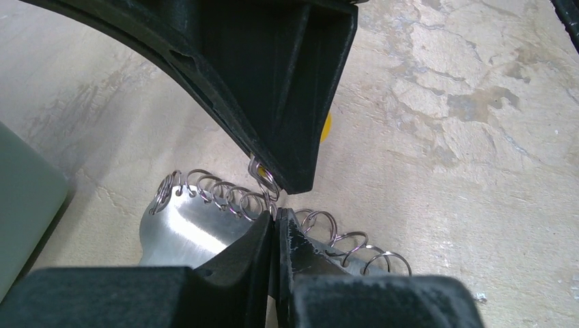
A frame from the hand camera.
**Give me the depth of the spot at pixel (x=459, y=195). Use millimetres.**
About 165 millimetres.

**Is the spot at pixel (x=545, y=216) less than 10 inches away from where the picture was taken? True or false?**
True.

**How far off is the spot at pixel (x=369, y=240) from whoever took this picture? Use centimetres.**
About 15.6 centimetres.

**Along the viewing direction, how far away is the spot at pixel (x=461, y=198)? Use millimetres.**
About 164 millimetres.

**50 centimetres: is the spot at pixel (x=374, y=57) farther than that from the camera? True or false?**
False.

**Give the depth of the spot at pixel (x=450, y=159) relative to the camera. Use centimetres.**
About 17.8 centimetres.

